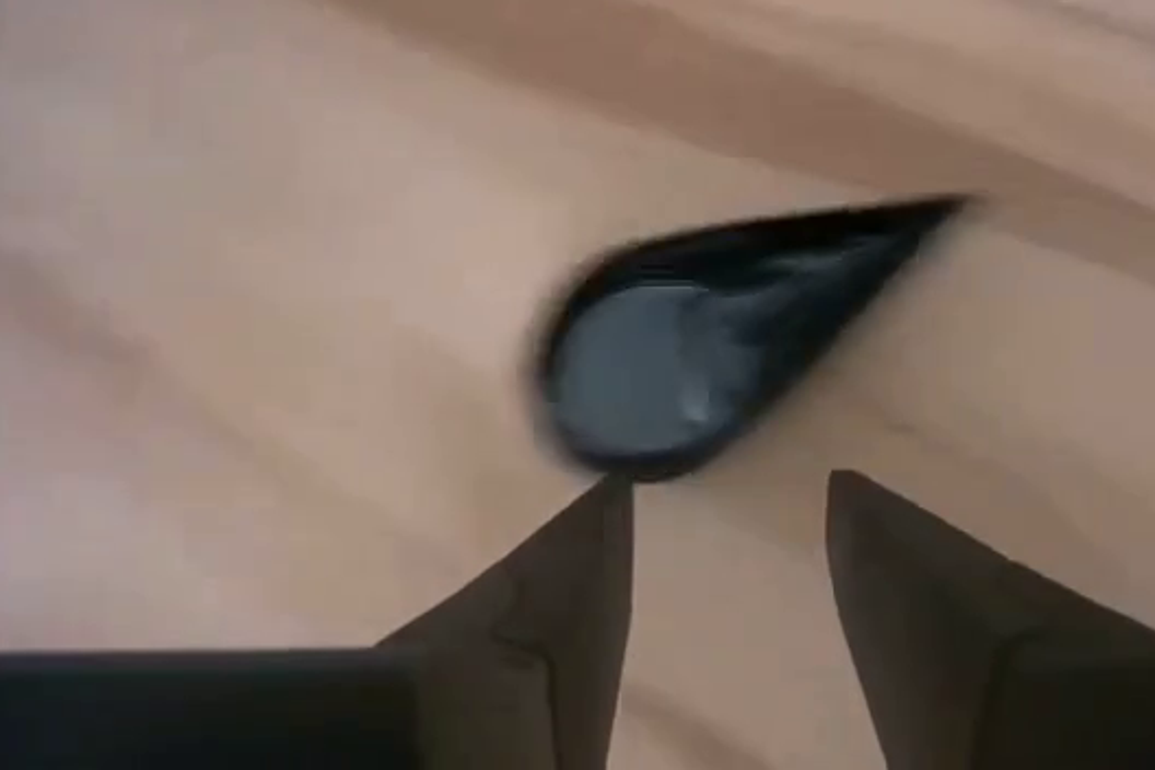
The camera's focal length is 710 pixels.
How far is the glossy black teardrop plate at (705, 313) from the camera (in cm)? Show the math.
Real size ~ 4.2 cm
Opposite edges: (679, 235), (808, 369)
Size in pixels = sqrt((808 - 679)**2 + (369 - 235)**2) = 186 px
Depth = focal length * real size / size in pixels = 710 * 4.2 / 186 = 16.0 cm
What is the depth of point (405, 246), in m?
0.185
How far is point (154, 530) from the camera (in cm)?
21.5
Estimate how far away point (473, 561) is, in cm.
18.1
